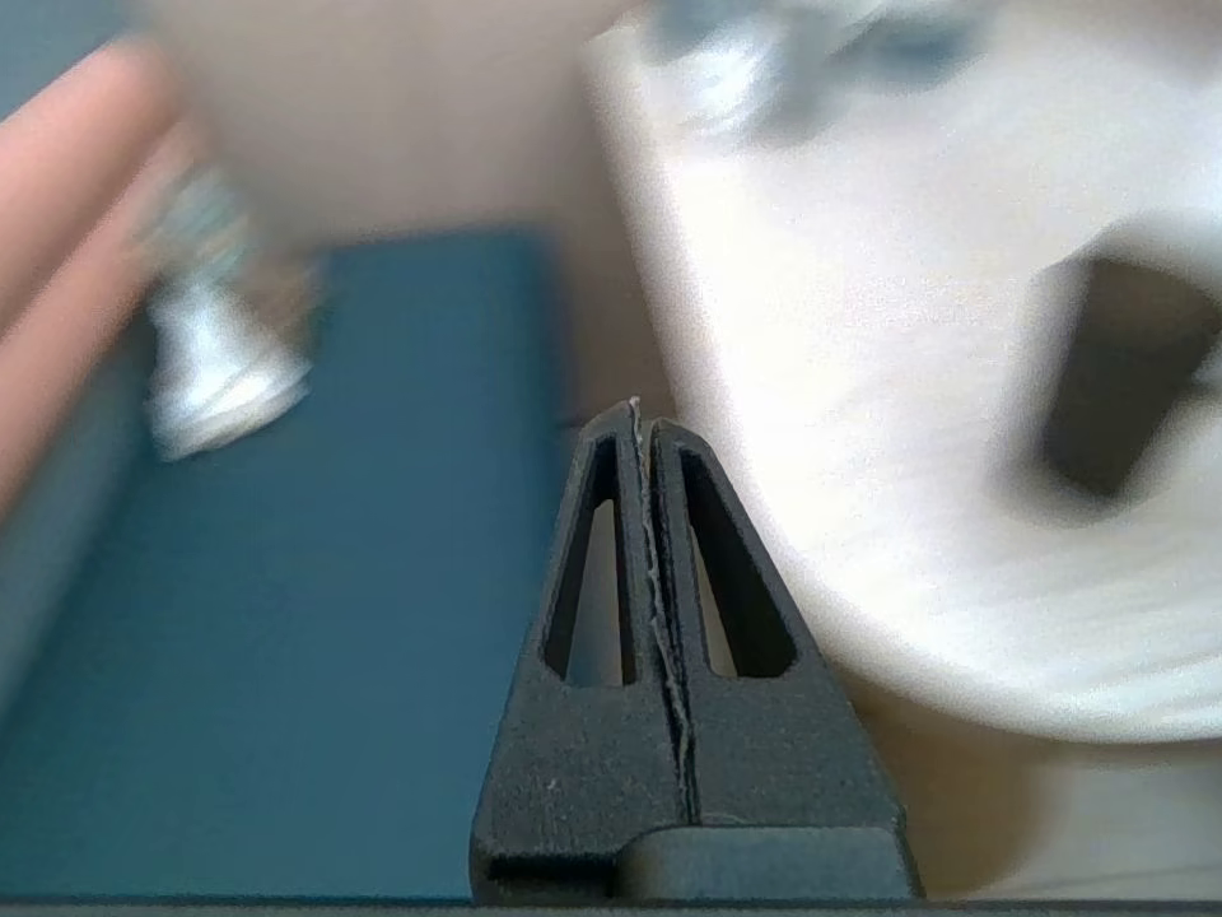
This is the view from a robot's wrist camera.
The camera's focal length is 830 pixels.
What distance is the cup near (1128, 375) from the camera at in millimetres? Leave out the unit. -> 351
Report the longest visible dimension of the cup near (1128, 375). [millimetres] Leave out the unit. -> 111
